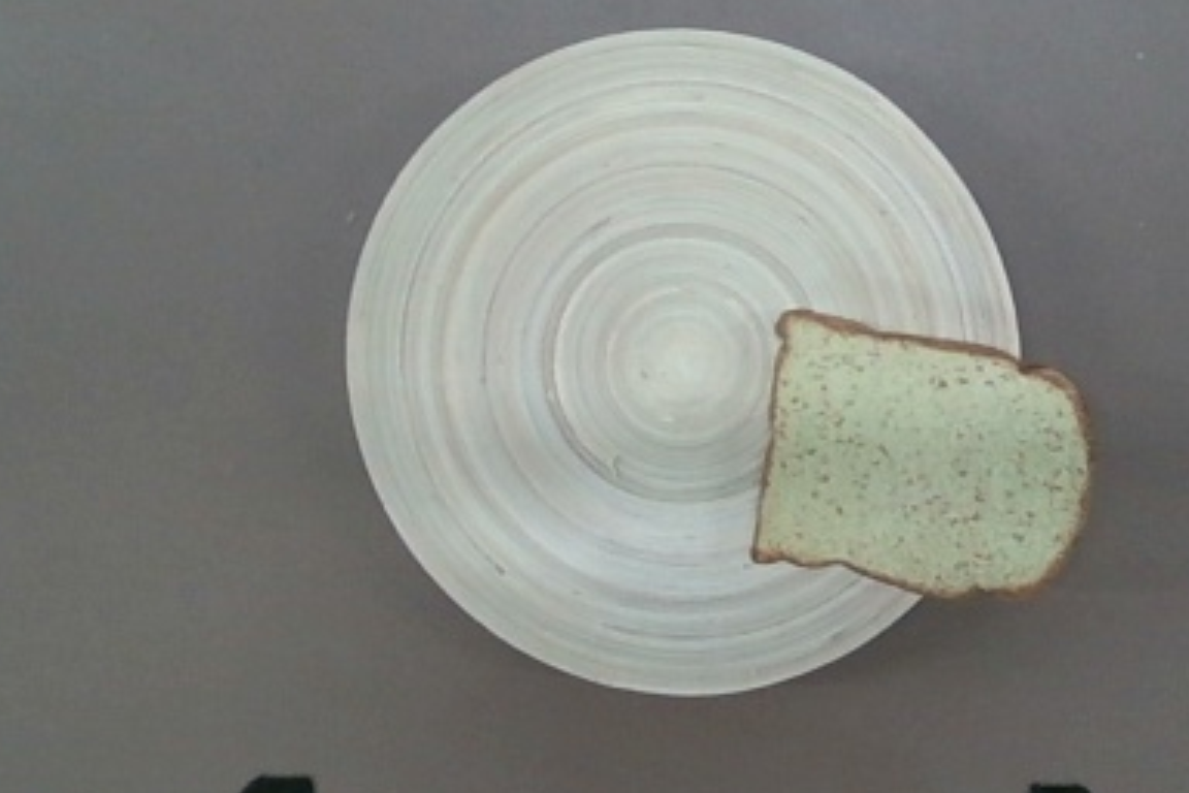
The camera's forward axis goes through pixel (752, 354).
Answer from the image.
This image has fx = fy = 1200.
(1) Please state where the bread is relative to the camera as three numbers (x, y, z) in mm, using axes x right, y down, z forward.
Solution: 74, 47, 518
